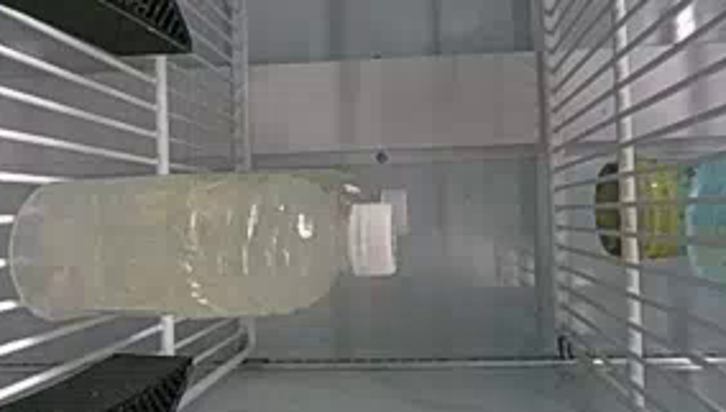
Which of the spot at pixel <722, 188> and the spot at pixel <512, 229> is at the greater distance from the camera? the spot at pixel <512, 229>
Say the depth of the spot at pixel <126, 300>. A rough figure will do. roughly 0.22 m
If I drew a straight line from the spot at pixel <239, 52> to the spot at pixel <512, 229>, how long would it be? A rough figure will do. roughly 0.30 m
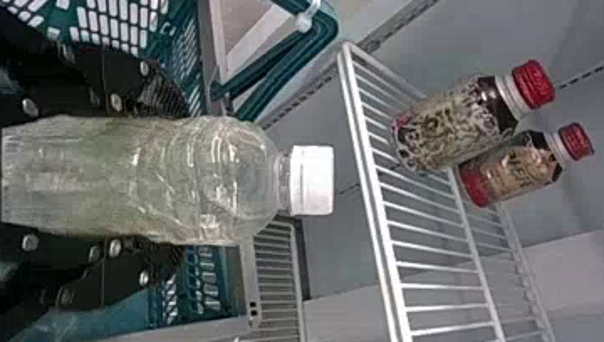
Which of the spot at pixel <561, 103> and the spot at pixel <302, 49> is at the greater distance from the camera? the spot at pixel <561, 103>
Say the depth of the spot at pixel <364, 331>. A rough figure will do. roughly 0.67 m
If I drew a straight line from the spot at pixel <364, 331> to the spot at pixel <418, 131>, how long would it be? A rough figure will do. roughly 0.48 m
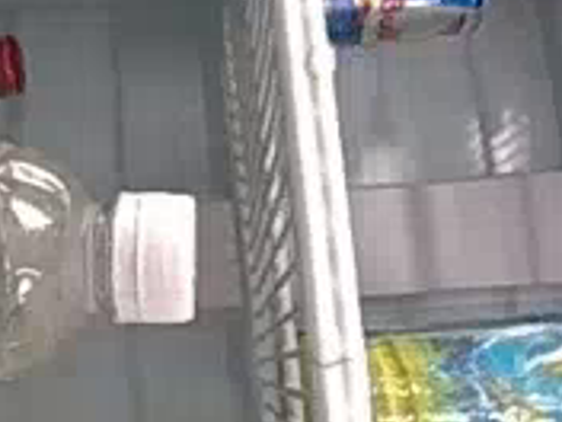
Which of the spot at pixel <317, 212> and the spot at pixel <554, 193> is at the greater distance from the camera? the spot at pixel <554, 193>
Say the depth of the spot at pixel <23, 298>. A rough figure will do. roughly 0.14 m
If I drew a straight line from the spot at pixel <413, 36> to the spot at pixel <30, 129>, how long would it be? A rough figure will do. roughly 0.32 m
